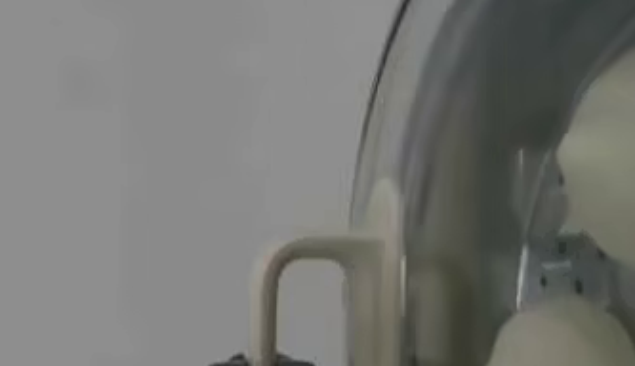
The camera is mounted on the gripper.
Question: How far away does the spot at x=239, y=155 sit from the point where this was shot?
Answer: 50.5 centimetres

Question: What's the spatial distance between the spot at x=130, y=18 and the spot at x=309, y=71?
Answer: 15.0 centimetres

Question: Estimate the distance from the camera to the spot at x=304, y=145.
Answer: 51.4 centimetres

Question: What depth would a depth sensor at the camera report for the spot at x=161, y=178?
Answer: 49.3 centimetres

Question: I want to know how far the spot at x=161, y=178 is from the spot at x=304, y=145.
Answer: 11.8 centimetres

